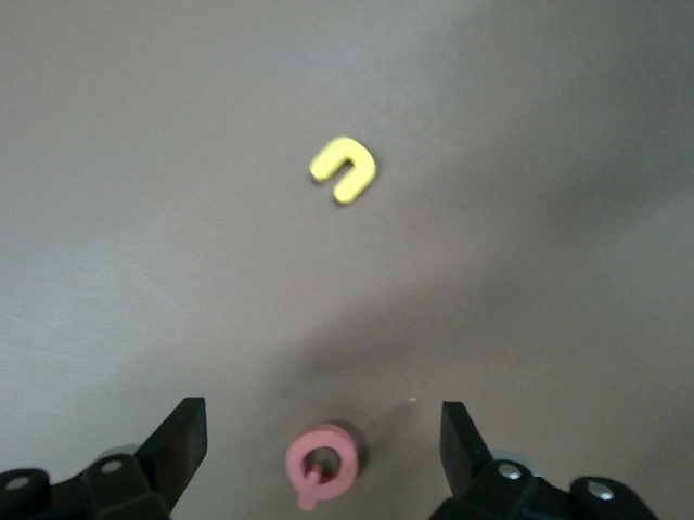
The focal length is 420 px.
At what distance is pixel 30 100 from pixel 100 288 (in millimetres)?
88

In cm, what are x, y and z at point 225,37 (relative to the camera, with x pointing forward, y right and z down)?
(18.6, -5.6, -10.1)

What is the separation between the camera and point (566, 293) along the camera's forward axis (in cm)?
19.5

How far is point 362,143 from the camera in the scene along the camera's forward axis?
18.9 cm

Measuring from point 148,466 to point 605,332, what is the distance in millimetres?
195

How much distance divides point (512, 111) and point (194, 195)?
0.489 ft

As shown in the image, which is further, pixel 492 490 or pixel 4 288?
pixel 4 288

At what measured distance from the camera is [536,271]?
194 mm

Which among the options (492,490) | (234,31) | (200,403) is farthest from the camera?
(234,31)

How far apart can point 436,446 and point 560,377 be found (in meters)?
0.067

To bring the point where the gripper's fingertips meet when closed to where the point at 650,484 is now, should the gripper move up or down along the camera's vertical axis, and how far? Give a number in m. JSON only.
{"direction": "down", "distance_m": 0.043}

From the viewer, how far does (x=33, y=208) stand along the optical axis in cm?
18.7

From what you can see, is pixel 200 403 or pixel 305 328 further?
pixel 305 328

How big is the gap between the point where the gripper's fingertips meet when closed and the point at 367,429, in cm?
3.9

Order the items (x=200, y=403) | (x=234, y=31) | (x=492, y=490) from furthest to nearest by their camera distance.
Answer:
(x=234, y=31) → (x=200, y=403) → (x=492, y=490)

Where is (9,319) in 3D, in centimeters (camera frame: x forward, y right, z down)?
(18.8, -15.4, 2.5)

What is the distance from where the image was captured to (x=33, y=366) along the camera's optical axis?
7.47 inches

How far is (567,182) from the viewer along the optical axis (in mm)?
193

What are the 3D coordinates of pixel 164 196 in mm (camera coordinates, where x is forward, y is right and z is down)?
(188, -84, -31)

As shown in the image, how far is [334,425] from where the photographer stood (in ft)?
0.639

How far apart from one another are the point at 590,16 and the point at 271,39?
5.71 inches

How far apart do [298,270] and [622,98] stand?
0.169m

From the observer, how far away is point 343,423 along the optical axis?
195mm

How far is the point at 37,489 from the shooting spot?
101 mm

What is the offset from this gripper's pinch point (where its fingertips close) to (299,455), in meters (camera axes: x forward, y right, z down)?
(0.022, -0.012, 0.023)

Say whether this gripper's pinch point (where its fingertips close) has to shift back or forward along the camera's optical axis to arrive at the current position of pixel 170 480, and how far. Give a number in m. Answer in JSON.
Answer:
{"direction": "back", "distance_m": 0.040}

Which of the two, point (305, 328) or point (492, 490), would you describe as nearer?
point (492, 490)
